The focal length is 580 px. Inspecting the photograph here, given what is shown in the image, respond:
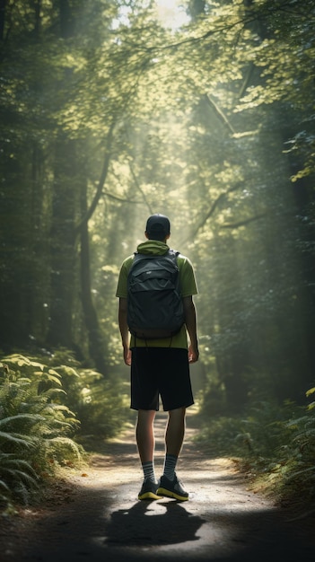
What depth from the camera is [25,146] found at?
1728cm

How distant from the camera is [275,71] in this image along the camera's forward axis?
49.1 ft

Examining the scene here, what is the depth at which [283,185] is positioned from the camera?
574 inches

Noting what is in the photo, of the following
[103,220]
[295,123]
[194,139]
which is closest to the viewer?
[295,123]

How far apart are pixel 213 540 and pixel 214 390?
22.9m

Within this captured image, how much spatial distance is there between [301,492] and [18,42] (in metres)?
17.8

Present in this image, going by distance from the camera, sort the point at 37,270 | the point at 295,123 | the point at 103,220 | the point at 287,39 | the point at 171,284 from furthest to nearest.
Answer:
the point at 103,220 → the point at 37,270 → the point at 295,123 → the point at 287,39 → the point at 171,284

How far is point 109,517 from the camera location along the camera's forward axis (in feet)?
14.1

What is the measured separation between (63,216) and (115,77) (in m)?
6.80

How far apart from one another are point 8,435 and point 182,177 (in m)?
21.3

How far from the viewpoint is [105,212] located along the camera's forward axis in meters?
28.3

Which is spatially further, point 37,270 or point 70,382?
point 37,270

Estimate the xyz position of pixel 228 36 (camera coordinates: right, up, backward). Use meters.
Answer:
(1.46, 5.04, -11.93)

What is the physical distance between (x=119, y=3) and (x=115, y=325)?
16352 millimetres

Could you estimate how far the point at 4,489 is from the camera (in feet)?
15.3

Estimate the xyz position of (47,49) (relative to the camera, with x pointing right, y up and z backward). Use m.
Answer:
(-3.43, 7.18, -17.97)

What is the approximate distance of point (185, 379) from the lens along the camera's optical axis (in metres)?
5.14

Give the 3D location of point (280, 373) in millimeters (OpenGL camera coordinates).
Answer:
(3505, -2622, -16484)

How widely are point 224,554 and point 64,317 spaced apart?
16037 mm

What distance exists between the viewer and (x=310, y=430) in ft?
19.3

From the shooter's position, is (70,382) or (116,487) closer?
(116,487)

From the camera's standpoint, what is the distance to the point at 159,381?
520 centimetres

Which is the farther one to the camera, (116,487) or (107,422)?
(107,422)
